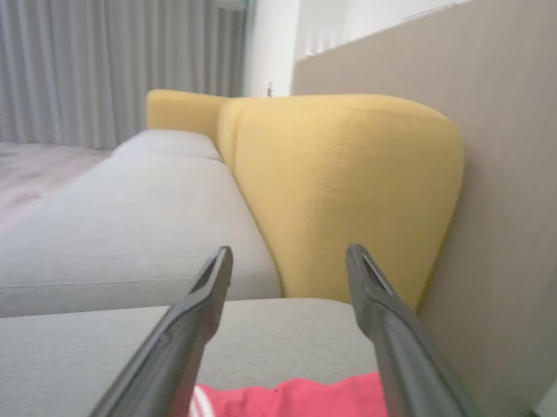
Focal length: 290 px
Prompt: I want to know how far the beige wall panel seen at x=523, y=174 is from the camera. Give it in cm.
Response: 45.6 cm

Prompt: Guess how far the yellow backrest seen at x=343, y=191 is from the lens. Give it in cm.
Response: 48.6 cm

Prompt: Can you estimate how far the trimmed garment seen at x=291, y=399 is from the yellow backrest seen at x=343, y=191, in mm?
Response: 338 mm

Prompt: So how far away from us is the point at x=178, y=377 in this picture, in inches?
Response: 2.4 in

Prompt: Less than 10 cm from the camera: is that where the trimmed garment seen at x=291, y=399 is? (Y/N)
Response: N

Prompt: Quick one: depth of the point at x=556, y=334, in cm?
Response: 43.6 cm

